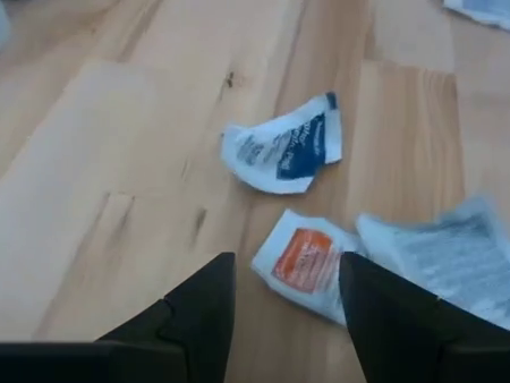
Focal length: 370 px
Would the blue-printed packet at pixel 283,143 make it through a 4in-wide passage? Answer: Yes.
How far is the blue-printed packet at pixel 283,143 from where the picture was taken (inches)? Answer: Close to 5.6in.
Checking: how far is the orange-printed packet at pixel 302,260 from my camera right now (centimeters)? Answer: It's 12.1cm away.
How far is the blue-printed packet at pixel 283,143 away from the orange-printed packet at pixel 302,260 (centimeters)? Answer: roughly 4.8cm
